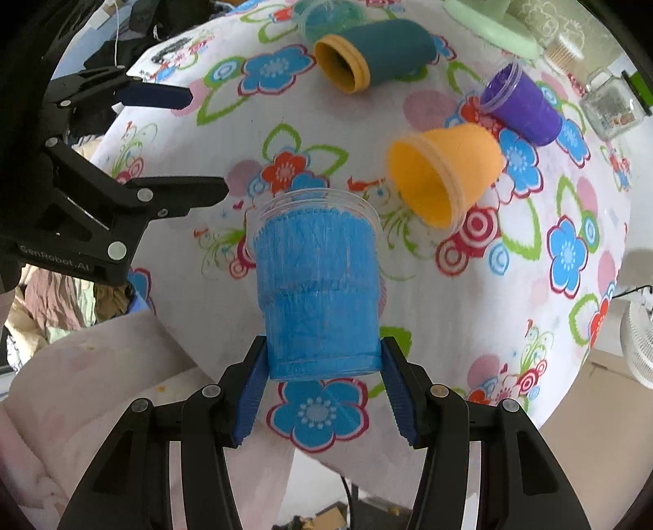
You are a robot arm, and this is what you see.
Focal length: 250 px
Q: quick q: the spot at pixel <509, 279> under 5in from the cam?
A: No.
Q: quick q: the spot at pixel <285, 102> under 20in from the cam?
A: Yes.
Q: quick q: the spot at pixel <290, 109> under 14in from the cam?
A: Yes.
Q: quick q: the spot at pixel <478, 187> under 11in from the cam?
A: Yes.
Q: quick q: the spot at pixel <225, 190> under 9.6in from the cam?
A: Yes.
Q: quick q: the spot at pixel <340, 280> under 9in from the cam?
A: Yes.
